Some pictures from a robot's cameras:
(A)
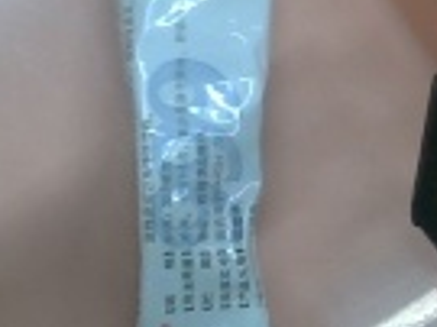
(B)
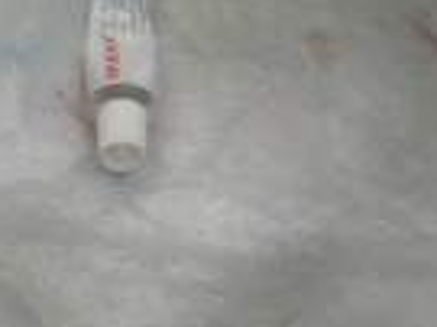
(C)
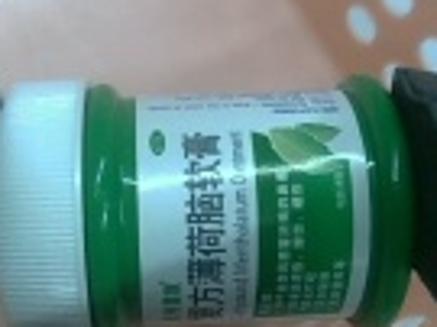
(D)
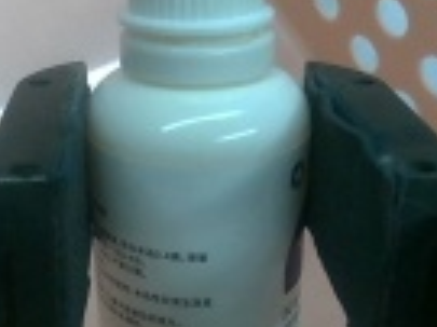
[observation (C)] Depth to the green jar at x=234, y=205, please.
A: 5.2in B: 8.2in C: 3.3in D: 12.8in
C
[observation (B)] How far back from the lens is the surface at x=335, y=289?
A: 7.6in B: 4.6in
A
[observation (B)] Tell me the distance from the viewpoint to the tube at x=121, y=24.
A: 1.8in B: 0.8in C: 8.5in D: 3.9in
C
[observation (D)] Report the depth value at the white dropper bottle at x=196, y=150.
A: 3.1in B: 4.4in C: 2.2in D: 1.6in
A
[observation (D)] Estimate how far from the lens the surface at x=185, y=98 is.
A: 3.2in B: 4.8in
A
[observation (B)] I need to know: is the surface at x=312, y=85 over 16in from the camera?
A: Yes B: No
B
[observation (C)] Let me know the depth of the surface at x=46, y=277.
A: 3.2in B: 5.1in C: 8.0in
A
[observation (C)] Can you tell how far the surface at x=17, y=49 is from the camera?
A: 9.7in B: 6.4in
B
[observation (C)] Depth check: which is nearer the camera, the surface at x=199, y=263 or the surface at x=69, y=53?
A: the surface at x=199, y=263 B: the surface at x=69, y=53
A
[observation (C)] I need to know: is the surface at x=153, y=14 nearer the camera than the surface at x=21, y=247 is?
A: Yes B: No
B
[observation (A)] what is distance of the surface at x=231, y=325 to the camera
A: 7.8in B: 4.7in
B
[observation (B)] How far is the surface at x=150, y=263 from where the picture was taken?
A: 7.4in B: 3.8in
A
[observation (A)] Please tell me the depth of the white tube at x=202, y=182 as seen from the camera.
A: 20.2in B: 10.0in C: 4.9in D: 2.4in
C
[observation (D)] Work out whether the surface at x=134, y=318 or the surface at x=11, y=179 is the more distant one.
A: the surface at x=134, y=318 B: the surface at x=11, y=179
A
